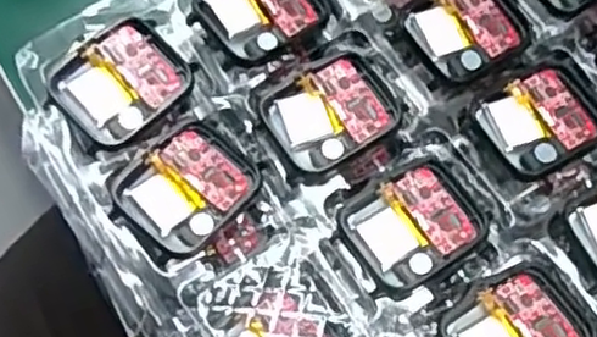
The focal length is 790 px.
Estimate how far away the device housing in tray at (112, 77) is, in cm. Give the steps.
Edges: (73, 124), (165, 44)
Physical size ≈ 4.3 cm
Apparent size = sqrt((165 - 73)^2 + (124 - 44)^2) = 122 px
Distance = focal length * physical size / apparent size = 790 * 4.3 / 122 = 27.8 cm
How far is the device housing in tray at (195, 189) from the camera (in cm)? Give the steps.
Edges: (142, 234), (229, 147)
Physical size ≈ 4.2 cm
Apparent size = sqrt((229 - 142)^2 + (234 - 147)^2) = 123 px
Distance = focal length * physical size / apparent size = 790 * 4.2 / 123 = 27.0 cm
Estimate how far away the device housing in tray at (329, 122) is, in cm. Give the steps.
Edges: (278, 147), (377, 81)
Physical size ≈ 4.2 cm
Apparent size = sqrt((377 - 278)^2 + (147 - 81)^2) = 119 px
Distance = focal length * physical size / apparent size = 790 * 4.2 / 119 = 27.9 cm
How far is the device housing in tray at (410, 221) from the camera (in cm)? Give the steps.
Edges: (359, 264), (464, 194)
Physical size ≈ 4.2 cm
Apparent size = sqrt((464 - 359)^2 + (264 - 194)^2) = 126 px
Distance = focal length * physical size / apparent size = 790 * 4.2 / 126 = 26.3 cm
